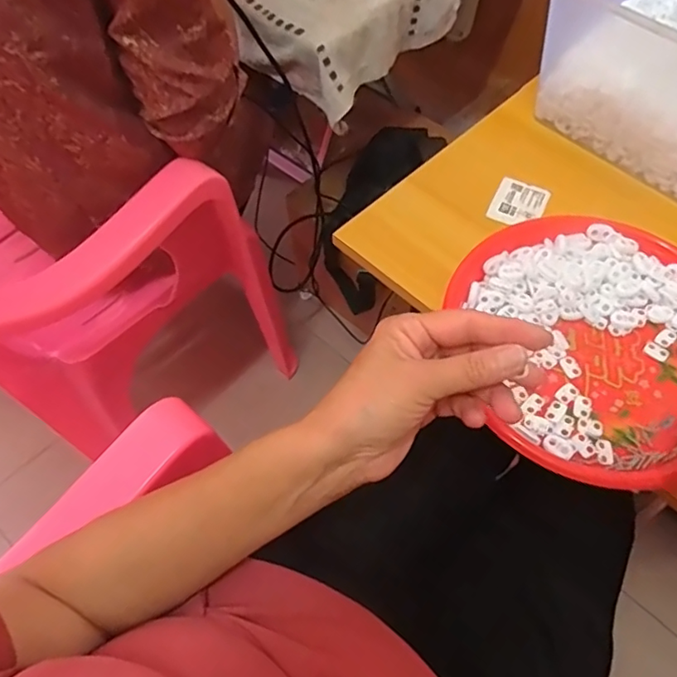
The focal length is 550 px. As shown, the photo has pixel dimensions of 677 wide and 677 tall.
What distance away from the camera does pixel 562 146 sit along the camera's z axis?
0.57 metres

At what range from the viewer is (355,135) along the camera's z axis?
1084mm

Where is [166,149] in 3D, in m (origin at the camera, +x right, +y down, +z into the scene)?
(-0.171, -0.188, 0.564)

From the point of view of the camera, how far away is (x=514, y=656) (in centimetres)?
42.4

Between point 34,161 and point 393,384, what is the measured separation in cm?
42.8

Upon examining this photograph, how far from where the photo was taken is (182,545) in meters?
0.33

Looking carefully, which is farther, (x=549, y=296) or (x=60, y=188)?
(x=60, y=188)

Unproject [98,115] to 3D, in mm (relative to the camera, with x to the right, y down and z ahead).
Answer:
(-211, -195, 500)

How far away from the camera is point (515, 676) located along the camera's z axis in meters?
0.42

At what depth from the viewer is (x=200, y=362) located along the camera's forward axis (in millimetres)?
1034

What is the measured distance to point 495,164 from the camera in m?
0.56

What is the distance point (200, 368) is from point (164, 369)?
6.4cm

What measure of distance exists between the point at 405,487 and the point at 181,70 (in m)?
0.41

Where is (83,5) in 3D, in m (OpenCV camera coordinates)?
(-0.189, -0.247, 0.426)

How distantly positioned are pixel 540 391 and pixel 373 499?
17.5 cm

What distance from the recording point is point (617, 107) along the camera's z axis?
1.693 feet

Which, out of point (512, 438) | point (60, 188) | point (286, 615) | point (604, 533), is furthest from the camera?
point (60, 188)

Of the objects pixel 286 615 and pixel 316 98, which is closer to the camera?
pixel 286 615

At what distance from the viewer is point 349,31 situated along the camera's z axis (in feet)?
2.20

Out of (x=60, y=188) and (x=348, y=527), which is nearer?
(x=348, y=527)

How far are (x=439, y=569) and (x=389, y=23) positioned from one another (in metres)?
0.65

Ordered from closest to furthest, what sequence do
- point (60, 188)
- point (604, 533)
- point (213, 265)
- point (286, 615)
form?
1. point (286, 615)
2. point (604, 533)
3. point (60, 188)
4. point (213, 265)
